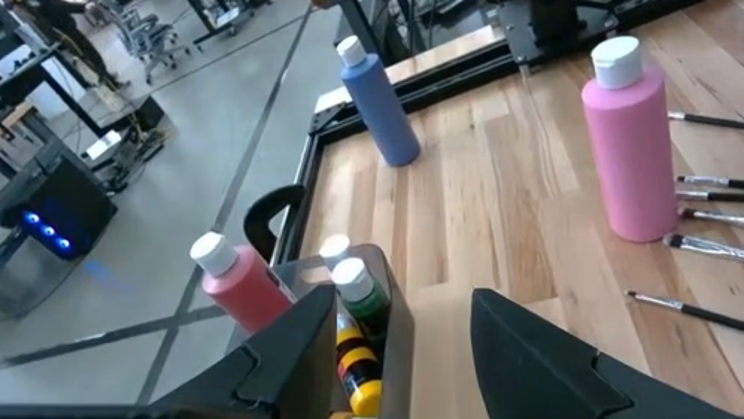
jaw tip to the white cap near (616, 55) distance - 10.8 in
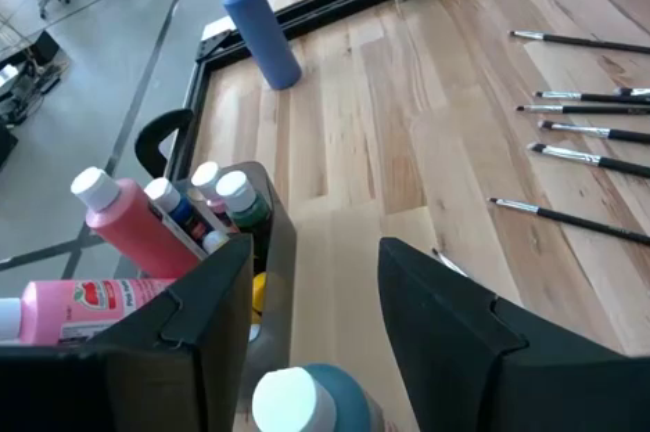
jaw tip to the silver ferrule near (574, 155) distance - 13.3 in
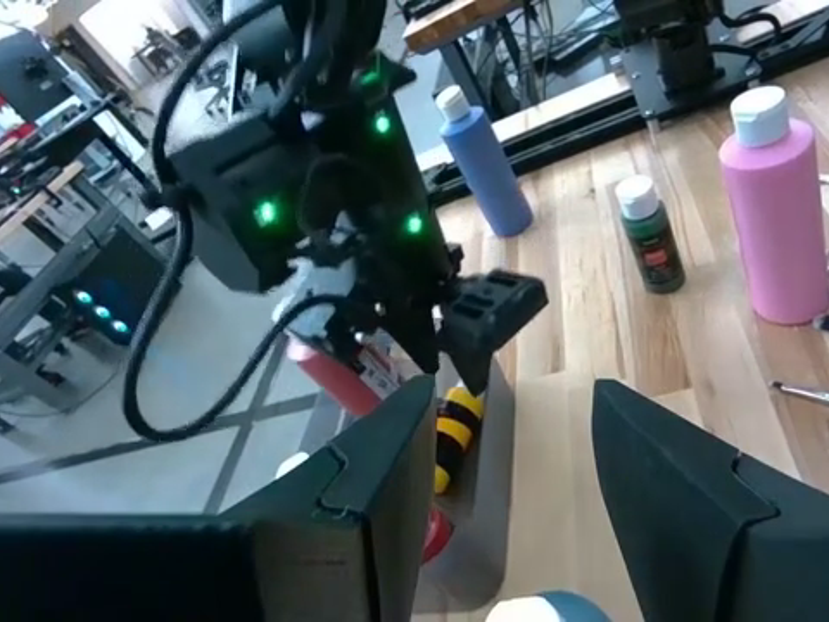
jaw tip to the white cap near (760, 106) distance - 10.9 in
